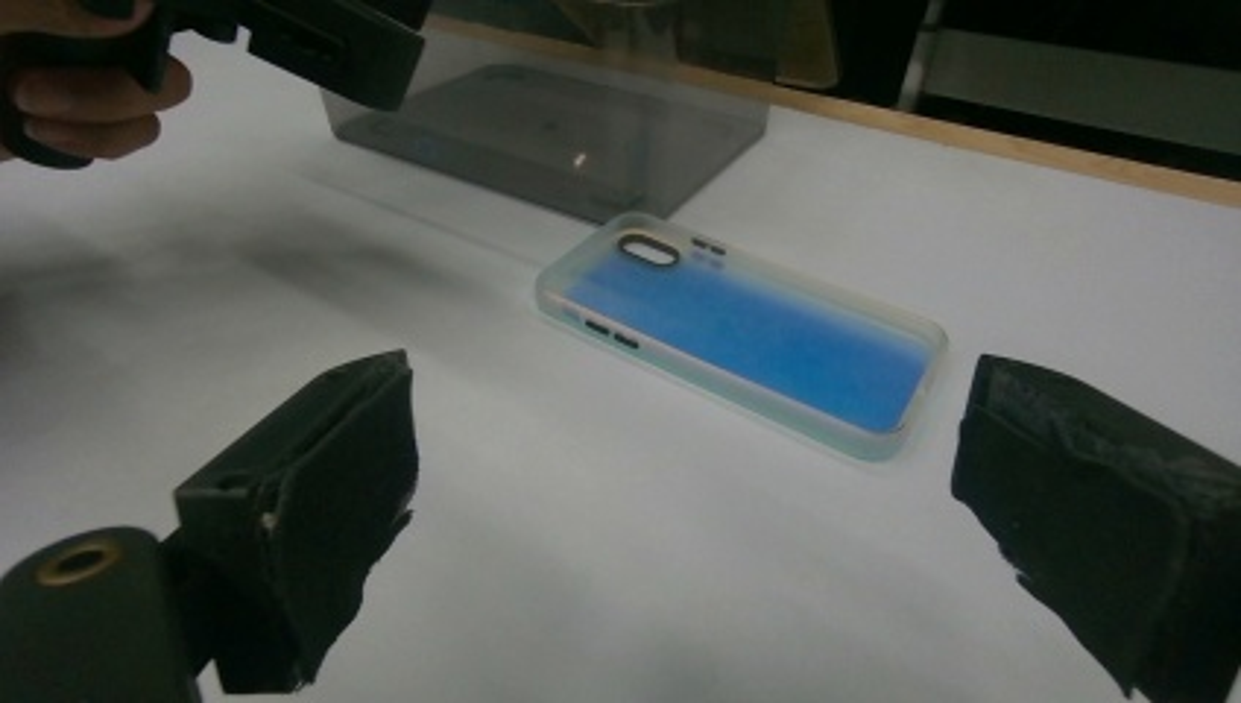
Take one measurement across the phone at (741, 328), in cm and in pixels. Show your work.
True span: about 15.1 cm
Endpoints: (565, 258), (916, 398)
Apparent span = sqrt((916 - 565)^2 + (398 - 258)^2) = 378 px
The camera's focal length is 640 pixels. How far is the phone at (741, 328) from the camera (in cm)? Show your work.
Depth = focal length * true span / apparent span = 640 * 15.1 / 378 = 25.6 cm
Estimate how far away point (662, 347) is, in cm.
22.6
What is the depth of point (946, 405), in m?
0.22
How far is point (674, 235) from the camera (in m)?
0.30
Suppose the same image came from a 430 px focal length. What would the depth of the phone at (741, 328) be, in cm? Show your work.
Depth = focal length * true span / apparent span = 430 * 15.1 / 378 = 17.2 cm
